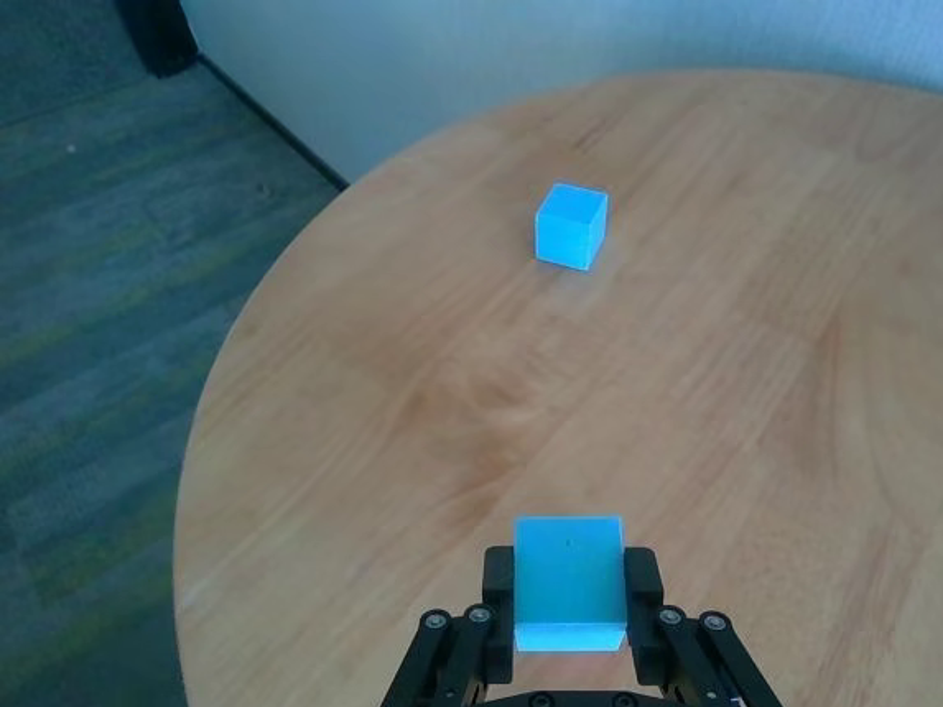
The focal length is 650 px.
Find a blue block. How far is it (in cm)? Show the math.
Position in the image: (568, 596)
Opposite edges: (570, 517), (570, 650)
Size in pixels = 650 - 517 = 133 px
True size ≈ 3.4 cm
Depth = focal length · true size / size in pixels = 650 · 3.4 / 133 = 16.6 cm
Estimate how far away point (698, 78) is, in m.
0.480
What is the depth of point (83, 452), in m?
1.267
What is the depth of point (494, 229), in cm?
37.9
